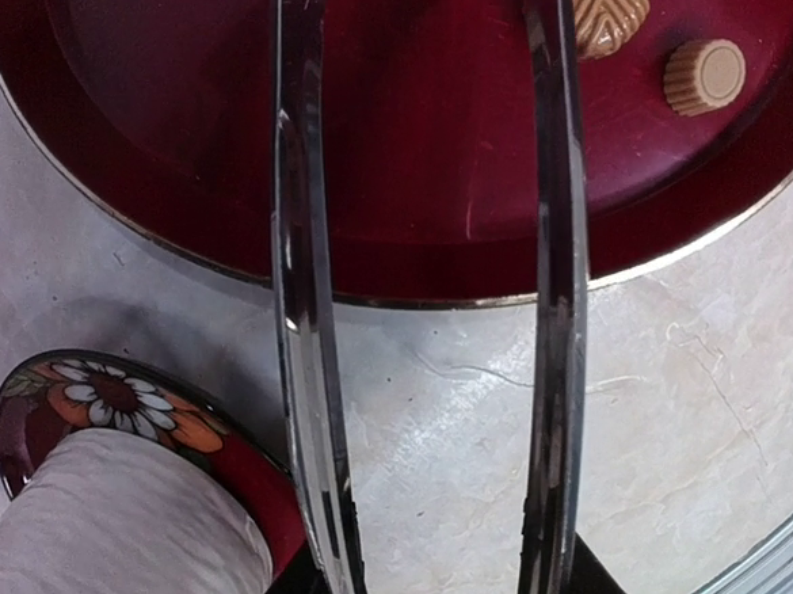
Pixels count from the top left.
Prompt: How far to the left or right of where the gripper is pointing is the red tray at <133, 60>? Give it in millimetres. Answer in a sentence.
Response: The arm's lateral step to align the jaws with the red tray at <133, 60> is 90 mm left.

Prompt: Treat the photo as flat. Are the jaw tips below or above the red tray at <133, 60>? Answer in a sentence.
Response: In the photo, the jaw tips are below the red tray at <133, 60>.

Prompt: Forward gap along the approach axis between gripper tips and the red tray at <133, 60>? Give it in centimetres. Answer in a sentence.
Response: To be level with the red tray at <133, 60>, the gripper must still advance 6.7 cm.

